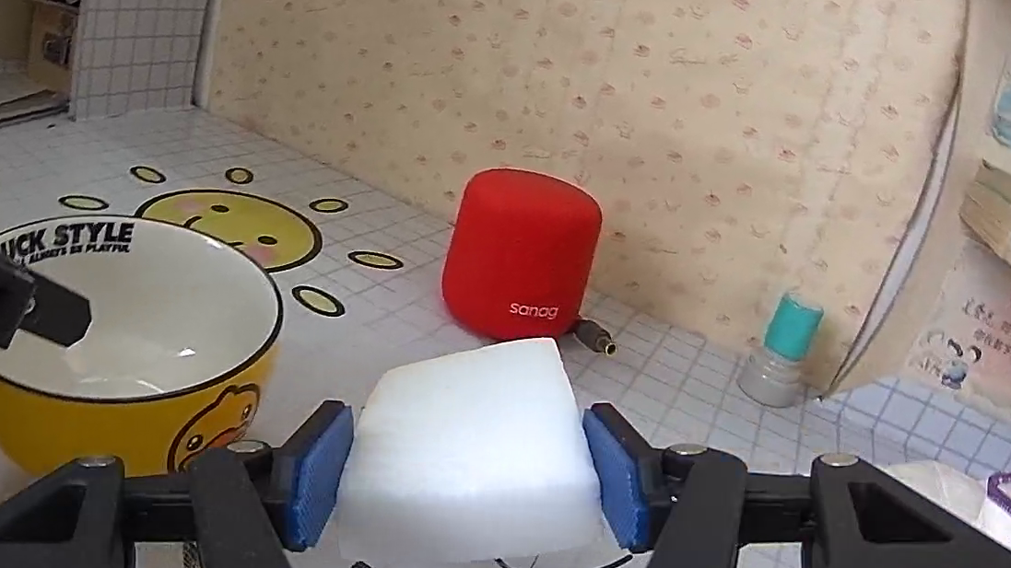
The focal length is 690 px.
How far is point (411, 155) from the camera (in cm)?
52.7
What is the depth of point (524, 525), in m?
0.12
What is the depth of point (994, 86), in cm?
29.4
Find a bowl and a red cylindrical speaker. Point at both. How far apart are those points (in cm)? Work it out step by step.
Bowl: pixel (185, 281), depth: about 24.8 cm
Red cylindrical speaker: pixel (523, 239), depth: about 34.6 cm
Difference in the image plane: about 13.7 cm
Depth difference = 34.6 - 24.8 = 9.8 cm
Distance = sqrt(difference in the image plane^2 + depth difference^2) = sqrt(13.7^2 + 9.8^2) = 16.8 cm
